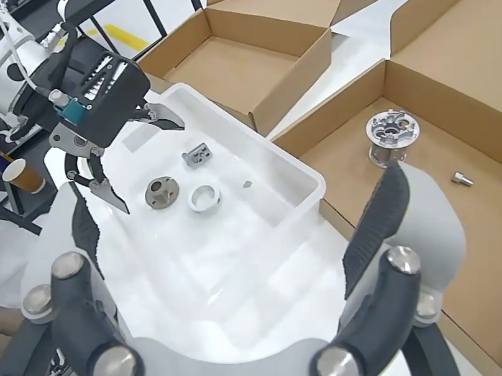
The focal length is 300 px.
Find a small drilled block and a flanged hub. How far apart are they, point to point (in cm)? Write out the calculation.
Small drilled block: at (196, 154), depth ≈ 47.4 cm
Flanged hub: at (159, 192), depth ≈ 44.9 cm
Difference across the image ≈ 7.6 cm
Depth difference = 47.4 - 44.9 = 2.5 cm
Straight-line distance = √(difference across the image² + depth difference²) = √(7.6² + 2.5²) = 8.0 cm
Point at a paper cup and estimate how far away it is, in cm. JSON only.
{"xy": [19, 174], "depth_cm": 83.0}
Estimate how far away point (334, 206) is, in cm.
35.1
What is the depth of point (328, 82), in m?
0.51
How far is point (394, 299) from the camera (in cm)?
6.8
